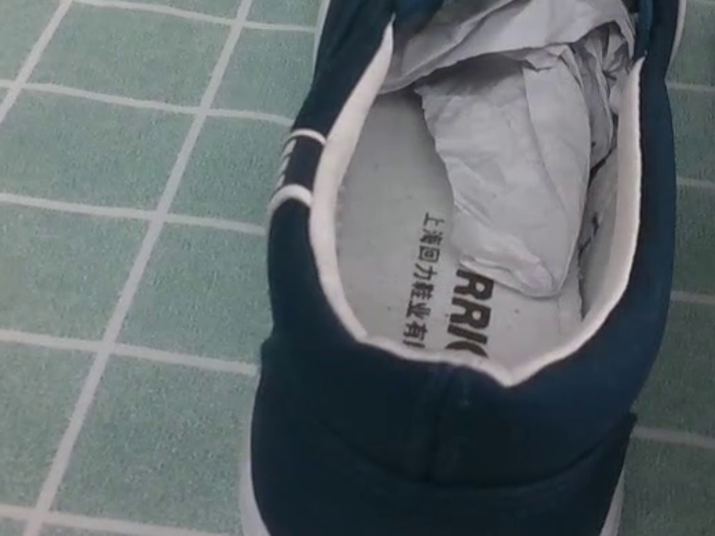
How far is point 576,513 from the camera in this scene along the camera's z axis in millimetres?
213

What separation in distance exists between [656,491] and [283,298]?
106 mm

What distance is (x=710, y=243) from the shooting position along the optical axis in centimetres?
30.8

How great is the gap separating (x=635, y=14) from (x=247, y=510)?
132 millimetres

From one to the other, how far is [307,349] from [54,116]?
0.557 feet

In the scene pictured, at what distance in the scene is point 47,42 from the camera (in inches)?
13.99

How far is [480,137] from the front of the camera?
0.924 ft

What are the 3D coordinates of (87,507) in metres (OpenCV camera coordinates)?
(-0.053, 0.047, 0.252)

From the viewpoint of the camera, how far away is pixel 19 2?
36.8 centimetres

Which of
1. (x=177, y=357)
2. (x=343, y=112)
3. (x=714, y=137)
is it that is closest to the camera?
(x=343, y=112)

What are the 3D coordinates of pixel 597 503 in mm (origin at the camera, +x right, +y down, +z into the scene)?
(42, 41, 219)

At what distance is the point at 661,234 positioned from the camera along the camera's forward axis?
0.22 metres

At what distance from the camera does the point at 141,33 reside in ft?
1.18

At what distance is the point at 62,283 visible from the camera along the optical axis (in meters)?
0.29

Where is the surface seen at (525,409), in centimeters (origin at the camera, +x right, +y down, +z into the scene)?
(2.5, 2.1, 18.5)

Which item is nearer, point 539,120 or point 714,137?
point 539,120

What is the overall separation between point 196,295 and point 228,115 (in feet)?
0.21

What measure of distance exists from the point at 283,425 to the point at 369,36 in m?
0.09

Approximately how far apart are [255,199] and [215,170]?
0.59 inches

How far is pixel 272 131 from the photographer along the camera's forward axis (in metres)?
0.33

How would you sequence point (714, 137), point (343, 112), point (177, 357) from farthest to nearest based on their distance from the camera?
point (714, 137) → point (177, 357) → point (343, 112)

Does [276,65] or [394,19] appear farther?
[276,65]

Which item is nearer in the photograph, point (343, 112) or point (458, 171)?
point (343, 112)
